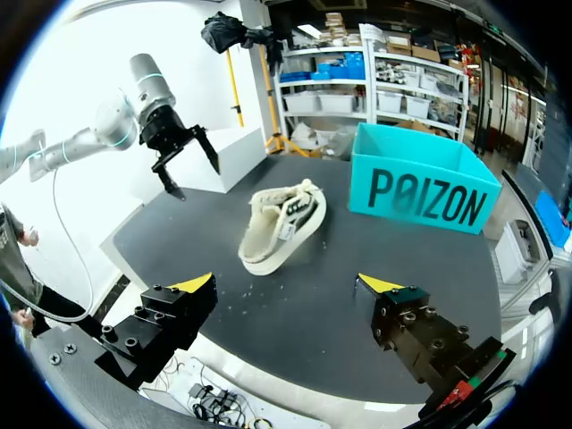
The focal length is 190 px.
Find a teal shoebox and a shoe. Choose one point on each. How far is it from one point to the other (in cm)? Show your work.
Teal shoebox: pixel (412, 176), depth ~ 32.5 cm
Shoe: pixel (287, 216), depth ~ 35.3 cm
Offset across the image ~ 27.2 cm
Depth offset = 35.3 - 32.5 = 2.8 cm
Distance = sqrt(offset across the image**2 + depth offset**2) = sqrt(27.2**2 + 2.8**2) = 27.3 cm
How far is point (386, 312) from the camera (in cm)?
7.2
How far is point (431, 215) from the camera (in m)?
0.353
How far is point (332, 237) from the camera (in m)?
0.402
